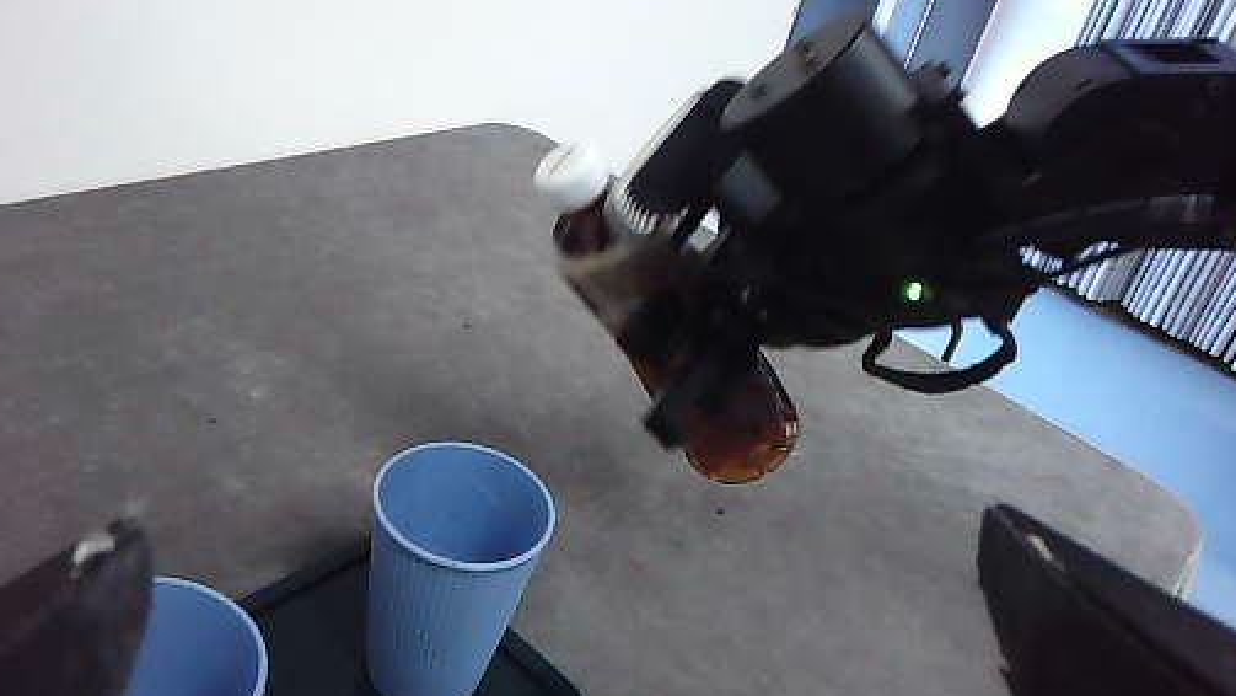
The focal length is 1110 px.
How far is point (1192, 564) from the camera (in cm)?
85.5
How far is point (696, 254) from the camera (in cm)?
48.7
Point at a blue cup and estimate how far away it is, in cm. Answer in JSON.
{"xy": [465, 520], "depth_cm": 55.2}
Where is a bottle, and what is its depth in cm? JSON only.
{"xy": [618, 261], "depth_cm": 49.5}
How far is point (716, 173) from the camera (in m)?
0.457
